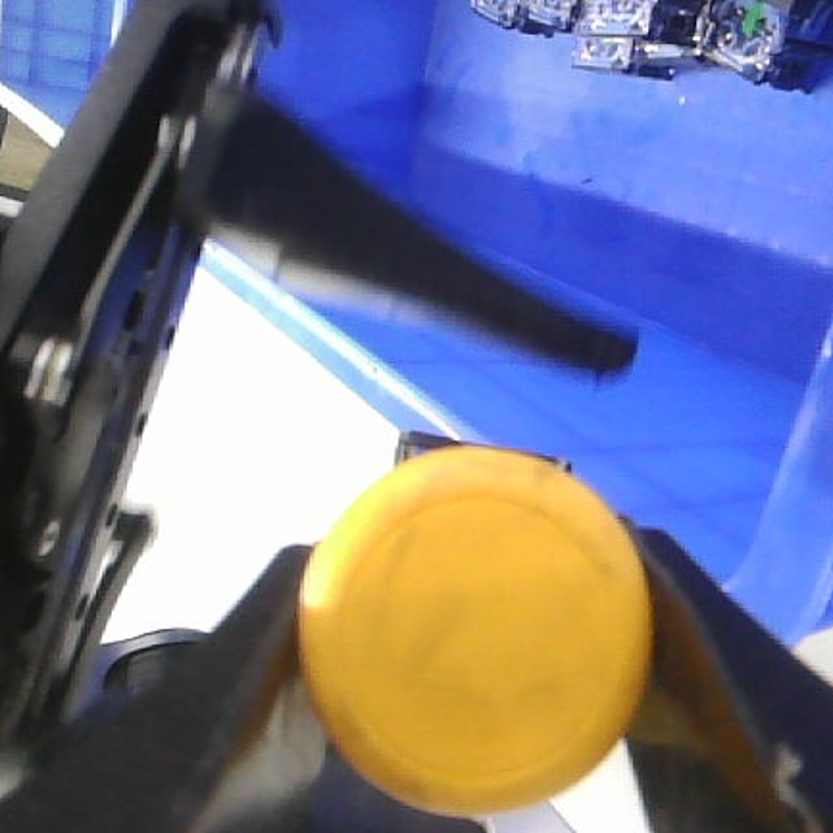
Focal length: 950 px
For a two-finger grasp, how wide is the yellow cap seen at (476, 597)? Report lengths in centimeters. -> 3.7 cm.
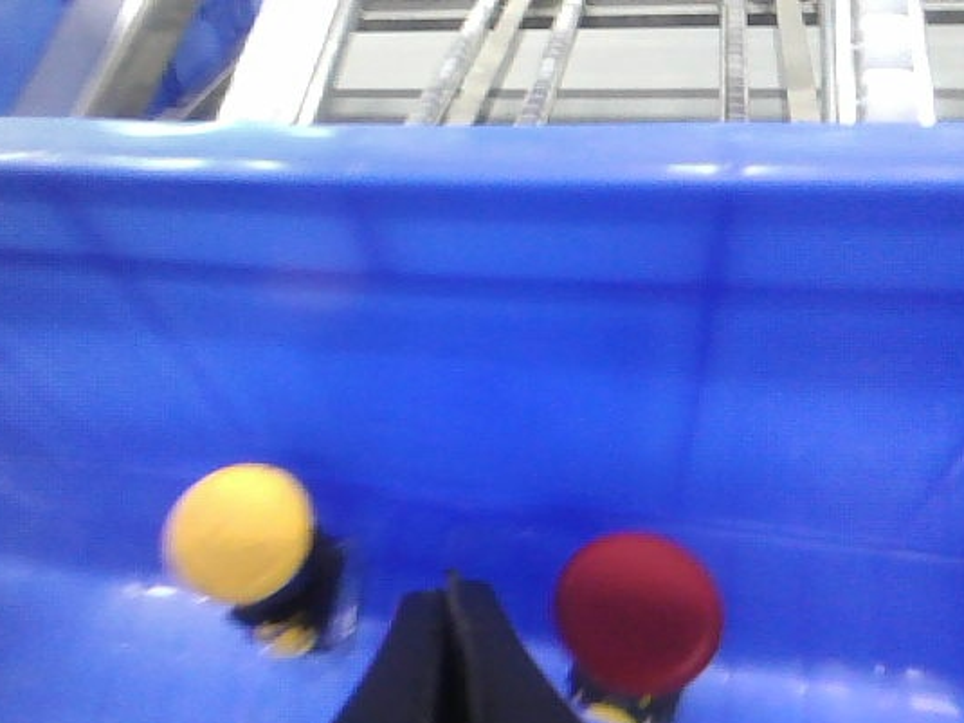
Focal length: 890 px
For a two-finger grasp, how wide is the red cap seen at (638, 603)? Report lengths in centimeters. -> 3.8 cm.
